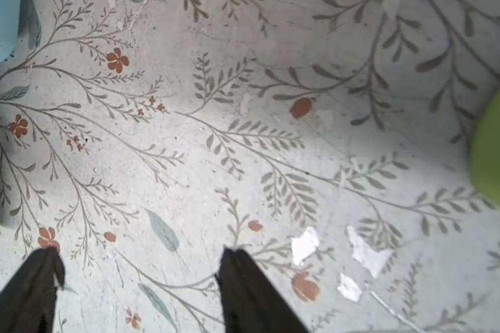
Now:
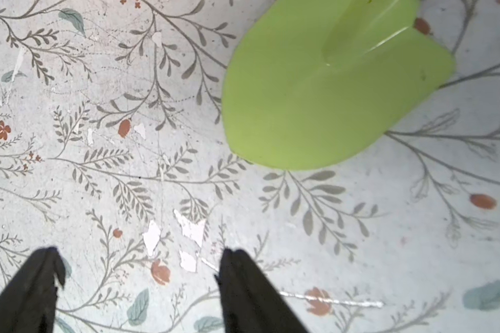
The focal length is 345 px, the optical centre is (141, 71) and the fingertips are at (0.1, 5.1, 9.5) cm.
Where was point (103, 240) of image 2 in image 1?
[232, 227]
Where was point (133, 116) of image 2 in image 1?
[320, 97]
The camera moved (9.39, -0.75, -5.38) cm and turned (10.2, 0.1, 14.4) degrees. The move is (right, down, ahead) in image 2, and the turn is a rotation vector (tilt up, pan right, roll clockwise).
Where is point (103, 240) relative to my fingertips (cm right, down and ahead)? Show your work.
Match in image 1: (232, 227)
Lens distortion: small
Without the rotation = (232, 227) rotated by (-10.2, -0.1, -14.4) degrees = (288, 276)
Parallax in x = 288 - 103 = 185 px
Pixels from centre = 288 - 141 = 147 px
Depth = (focal length × move right - pixels from centre × move ahead) / parallax = (345 × 9.39 - 147 × (-5.38)) / 185 = (3239.55 - (-790.86)) / 185 = 4030.41 / 185 = 21.8 cm
Right of the camera ≈ -2.4 cm
Down from the camera ≈ 10.0 cm
Offset = (right, down, depth) - fingertips = (-2.4, 10.0, 21.8) - (0.1, 5.1, 9.5) = (-2.5, 4.9, 12.3) cm
Between the fingers? no
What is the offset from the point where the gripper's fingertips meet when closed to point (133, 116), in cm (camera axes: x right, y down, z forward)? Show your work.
Match in image 1: (320, 97)
Lens distortion: small
Without the rotation = (320, 97) rotated by (-10.2, -0.1, -14.4) degrees = (331, 113)
Parallax in x = 331 - 133 = 198 px
Pixels from centre = 331 - 141 = 190 px
Depth = (focal length × move right - pixels from centre × move ahead) / parallax = (345 × 9.39 - 190 × (-5.38)) / 198 = (3239.55 - (-1022.2)) / 198 = 4261.75 / 198 = 21.5 cm
Right of the camera = (x - centre x) × depth / focal length = (133 - 141) × 21.5 / 345 = -0.5 cm
Down from the camera = (y - centre y) × depth / focal length = (116 - 71) × 21.5 / 345 = 2.8 cm
Offset = (right, down, depth) - fingertips = (-0.5, 2.8, 21.5) - (0.1, 5.1, 9.5) = (-0.6, -2.3, 12.0) cm
Between the fingers? no
